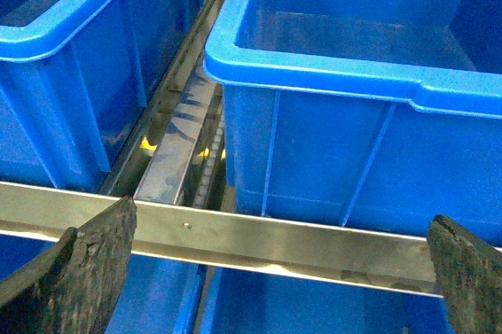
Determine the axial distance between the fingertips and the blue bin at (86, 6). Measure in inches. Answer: About 6.9 in.
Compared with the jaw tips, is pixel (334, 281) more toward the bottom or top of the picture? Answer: Pixel (334, 281) is nearer the bottom of the picture than the jaw tips.
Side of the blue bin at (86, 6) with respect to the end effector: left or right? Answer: My answer: left.
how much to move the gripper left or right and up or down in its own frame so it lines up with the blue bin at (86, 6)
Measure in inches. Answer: Move 4.7 in to the left and 1.1 in up.
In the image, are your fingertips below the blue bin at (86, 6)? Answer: Yes.
